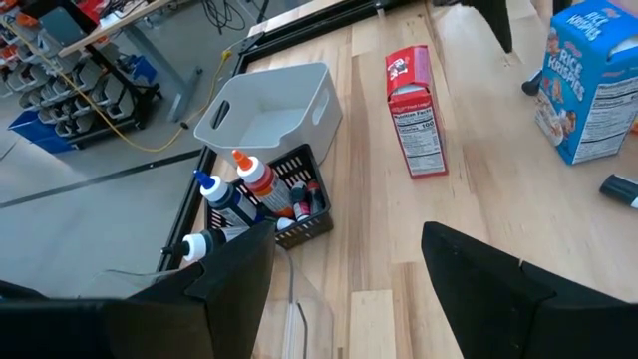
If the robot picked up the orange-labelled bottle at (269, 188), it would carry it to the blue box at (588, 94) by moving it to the right in the frame.
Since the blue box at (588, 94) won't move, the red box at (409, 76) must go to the right in the image to meet it.
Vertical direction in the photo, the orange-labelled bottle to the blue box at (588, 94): up.
